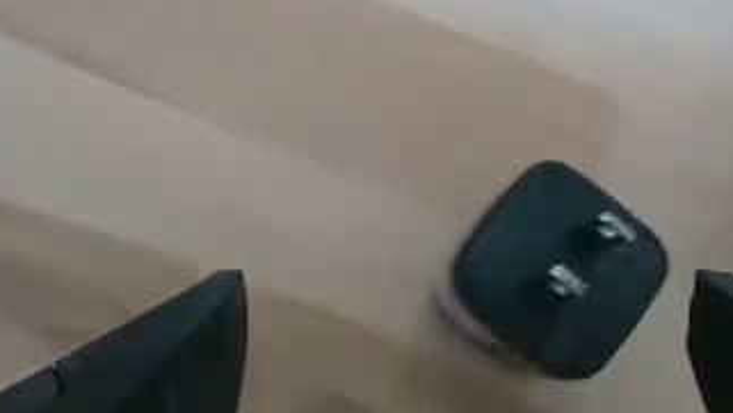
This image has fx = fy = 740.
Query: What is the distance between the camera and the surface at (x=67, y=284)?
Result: 6.6 inches.
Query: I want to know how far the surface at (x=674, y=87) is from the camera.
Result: 6.9 inches.
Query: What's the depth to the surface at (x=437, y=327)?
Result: 6.4 inches.
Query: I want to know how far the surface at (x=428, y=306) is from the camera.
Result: 6.5 inches.
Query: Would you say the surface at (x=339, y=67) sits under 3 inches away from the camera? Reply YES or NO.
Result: NO.
